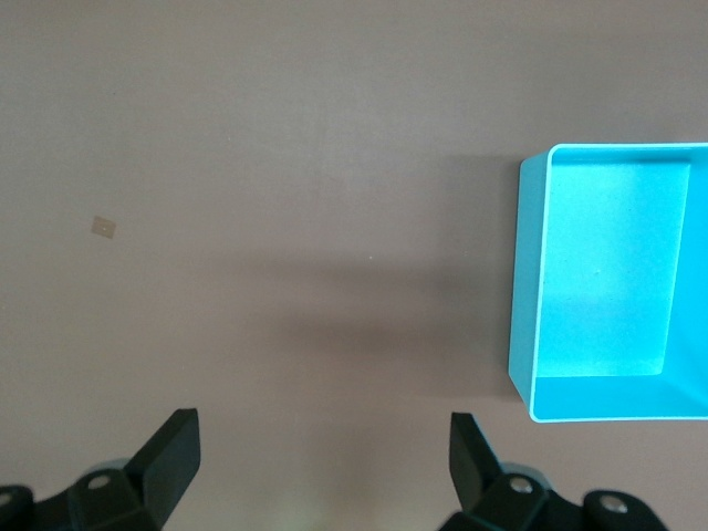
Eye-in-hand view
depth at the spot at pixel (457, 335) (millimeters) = 593
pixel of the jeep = Jeep not visible
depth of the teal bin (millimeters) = 554
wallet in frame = No
